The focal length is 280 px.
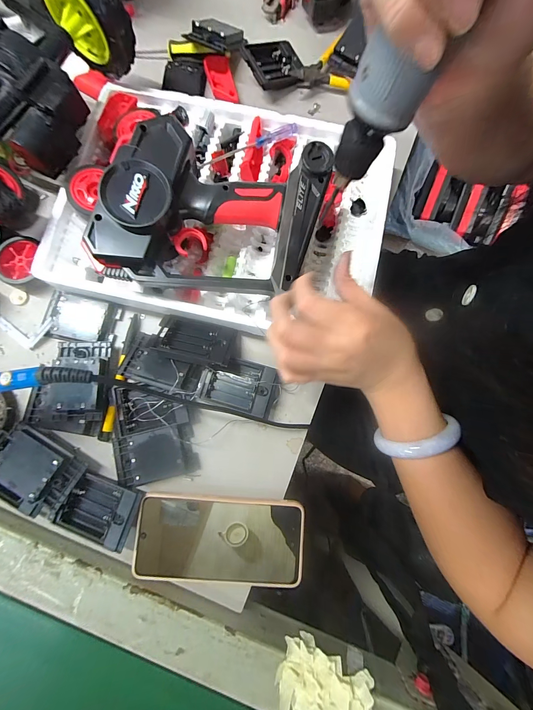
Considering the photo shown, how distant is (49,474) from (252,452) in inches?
7.65

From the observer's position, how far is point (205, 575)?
10.76 inches

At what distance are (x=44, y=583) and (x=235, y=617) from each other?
0.181m

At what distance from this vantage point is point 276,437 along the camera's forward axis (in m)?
0.308

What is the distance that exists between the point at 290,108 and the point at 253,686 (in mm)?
638

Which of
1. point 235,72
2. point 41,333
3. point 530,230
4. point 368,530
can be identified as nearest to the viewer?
point 530,230

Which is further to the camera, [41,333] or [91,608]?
[41,333]

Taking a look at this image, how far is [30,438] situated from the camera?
273 millimetres

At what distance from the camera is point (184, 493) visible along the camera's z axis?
0.287 m

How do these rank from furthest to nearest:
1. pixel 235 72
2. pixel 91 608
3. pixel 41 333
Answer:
1. pixel 235 72
2. pixel 41 333
3. pixel 91 608

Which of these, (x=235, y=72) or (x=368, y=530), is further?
(x=368, y=530)

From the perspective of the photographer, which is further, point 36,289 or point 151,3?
point 151,3

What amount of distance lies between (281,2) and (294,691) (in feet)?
2.586

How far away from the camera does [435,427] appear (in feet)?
0.758

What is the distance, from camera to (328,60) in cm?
37.2

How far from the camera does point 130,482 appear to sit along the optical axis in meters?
0.291

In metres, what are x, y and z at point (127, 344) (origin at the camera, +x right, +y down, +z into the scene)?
(-0.152, -0.012, 0.311)

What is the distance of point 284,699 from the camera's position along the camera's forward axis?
25.1 cm

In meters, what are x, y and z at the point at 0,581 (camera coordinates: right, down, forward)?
(-0.245, 0.209, 0.261)

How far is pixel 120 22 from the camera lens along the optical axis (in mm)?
273

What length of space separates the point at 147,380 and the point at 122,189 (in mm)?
173

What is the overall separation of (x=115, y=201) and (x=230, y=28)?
1.187 feet

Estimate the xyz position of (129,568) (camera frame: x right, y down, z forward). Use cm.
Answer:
(-13.4, 20.9, 27.7)
